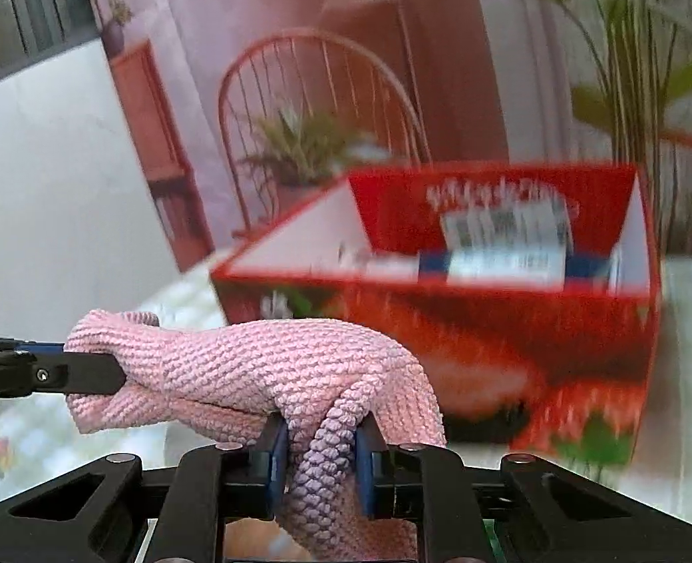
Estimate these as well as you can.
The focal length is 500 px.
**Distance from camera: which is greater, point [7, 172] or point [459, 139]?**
point [7, 172]

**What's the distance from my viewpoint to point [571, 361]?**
245 millimeters

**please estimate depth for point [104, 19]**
893 millimeters

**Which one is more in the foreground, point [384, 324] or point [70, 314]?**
point [384, 324]

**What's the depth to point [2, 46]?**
1012 millimeters

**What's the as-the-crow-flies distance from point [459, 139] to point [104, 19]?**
826 millimeters

